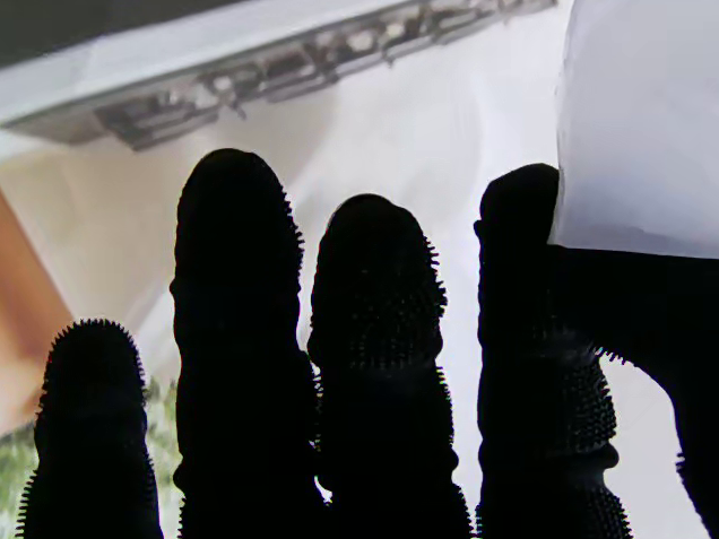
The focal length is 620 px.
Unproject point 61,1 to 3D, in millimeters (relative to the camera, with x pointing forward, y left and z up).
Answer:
(410, 185, 169)

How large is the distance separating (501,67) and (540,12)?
0.078 m

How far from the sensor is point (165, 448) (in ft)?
1.173

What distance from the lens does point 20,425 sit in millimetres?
347

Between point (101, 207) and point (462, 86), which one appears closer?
point (101, 207)

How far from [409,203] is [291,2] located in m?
0.171

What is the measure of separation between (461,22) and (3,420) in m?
0.423

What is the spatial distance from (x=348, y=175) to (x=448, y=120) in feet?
0.322

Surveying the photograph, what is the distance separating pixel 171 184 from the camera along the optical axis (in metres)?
0.400

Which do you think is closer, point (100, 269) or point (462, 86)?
point (100, 269)

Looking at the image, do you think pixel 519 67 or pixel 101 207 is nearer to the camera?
pixel 101 207

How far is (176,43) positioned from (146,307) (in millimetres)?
179

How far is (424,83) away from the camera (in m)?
0.478

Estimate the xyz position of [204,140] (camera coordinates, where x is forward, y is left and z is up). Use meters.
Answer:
(0.414, 0.099, 0.083)

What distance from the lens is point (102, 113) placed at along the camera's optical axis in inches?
15.73

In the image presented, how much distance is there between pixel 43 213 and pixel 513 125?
337 millimetres

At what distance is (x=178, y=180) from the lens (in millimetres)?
403

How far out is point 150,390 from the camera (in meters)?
0.367

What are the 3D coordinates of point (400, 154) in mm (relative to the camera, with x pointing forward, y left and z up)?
(455, -32, 85)

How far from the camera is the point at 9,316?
359 millimetres

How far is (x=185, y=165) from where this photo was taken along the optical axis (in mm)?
406
